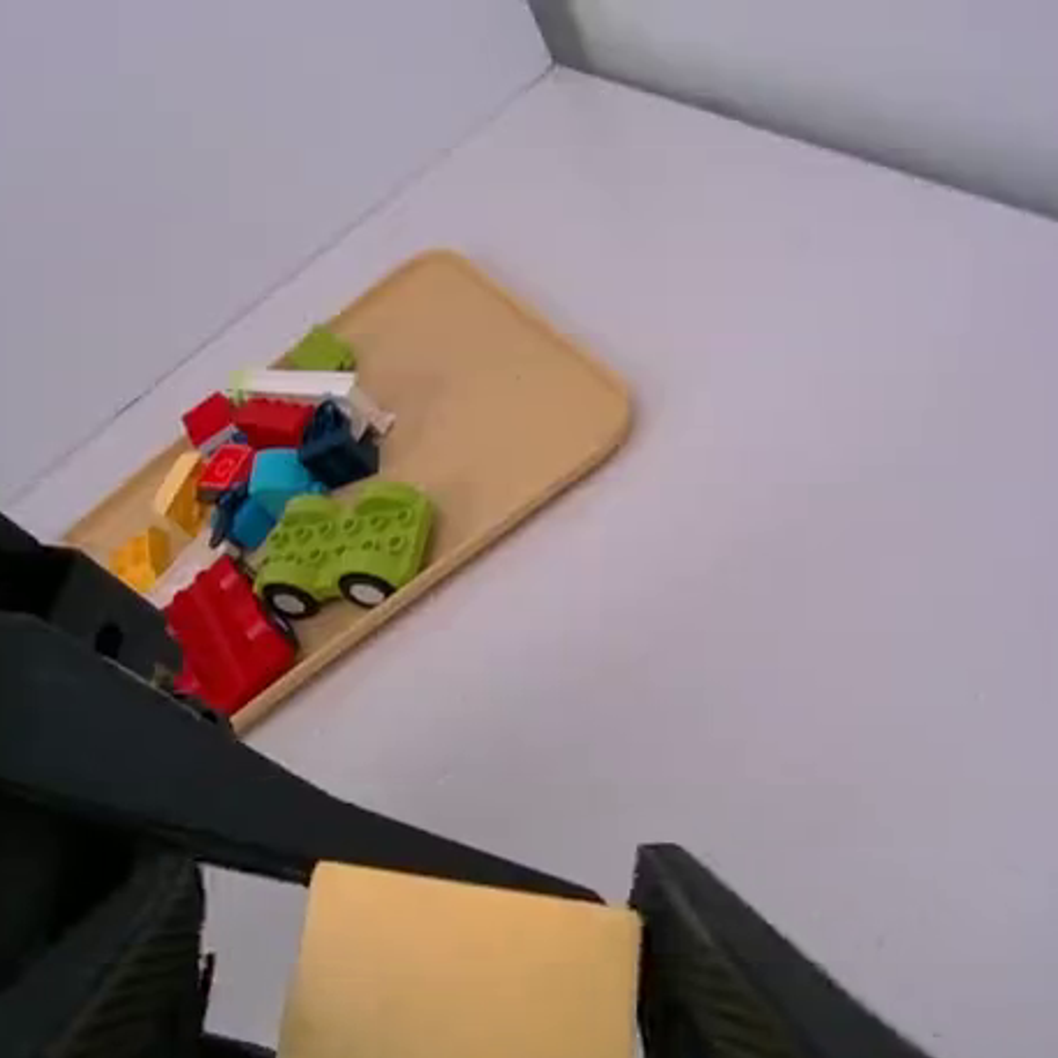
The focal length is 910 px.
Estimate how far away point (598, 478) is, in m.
0.430
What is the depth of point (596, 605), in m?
0.387
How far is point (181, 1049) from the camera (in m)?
0.085
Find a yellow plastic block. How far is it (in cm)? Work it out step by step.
Location: (464, 996)
Endpoints: (289, 980), (635, 1032)
Span in pixels = sqrt((635 - 289)^2 + (1032 - 980)^2) = 350 px
Physical span ≈ 3.2 cm
Distance = focal length * physical span / span in pixels = 910 * 3.2 / 350 = 8.3 cm
